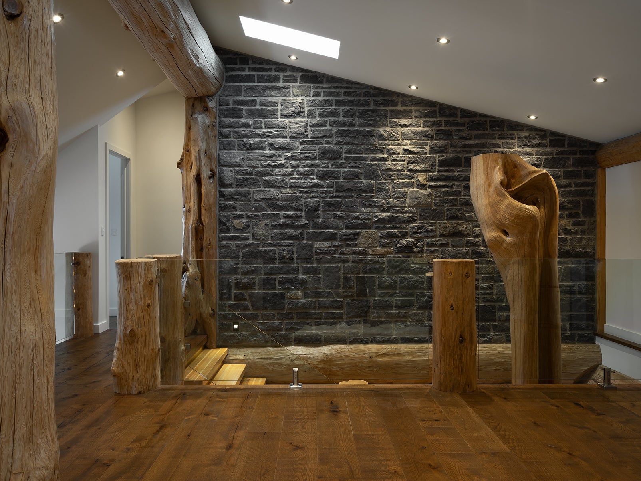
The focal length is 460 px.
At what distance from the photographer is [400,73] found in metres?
4.45

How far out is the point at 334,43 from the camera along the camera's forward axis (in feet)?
14.0

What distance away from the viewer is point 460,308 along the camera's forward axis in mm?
2712

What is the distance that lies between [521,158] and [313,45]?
90.6 inches

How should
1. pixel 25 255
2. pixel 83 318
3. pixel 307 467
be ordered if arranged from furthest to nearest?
pixel 83 318, pixel 307 467, pixel 25 255

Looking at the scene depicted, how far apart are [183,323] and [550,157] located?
4287 millimetres

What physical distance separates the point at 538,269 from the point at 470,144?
2.35m

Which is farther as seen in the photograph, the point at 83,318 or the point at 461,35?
the point at 83,318

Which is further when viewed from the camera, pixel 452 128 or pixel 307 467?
pixel 452 128

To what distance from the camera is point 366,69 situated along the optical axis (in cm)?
454

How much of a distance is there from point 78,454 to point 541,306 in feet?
9.15

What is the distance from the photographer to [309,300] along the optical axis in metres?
3.05

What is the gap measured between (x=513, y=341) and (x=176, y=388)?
2.18 metres

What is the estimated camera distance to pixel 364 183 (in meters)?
4.99

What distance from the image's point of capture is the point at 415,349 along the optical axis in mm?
2977

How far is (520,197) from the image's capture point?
3237 mm

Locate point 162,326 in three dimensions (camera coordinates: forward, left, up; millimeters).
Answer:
(2904, 1009, -550)

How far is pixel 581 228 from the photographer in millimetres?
5091

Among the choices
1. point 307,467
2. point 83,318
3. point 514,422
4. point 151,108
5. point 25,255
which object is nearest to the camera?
point 25,255

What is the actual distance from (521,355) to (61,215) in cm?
442

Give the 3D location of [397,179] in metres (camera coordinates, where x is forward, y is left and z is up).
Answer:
(5.00, -0.84, 0.67)

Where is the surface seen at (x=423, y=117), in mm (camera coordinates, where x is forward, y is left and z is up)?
(5014, -1126, 1347)

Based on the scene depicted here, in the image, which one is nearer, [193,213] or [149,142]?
[193,213]
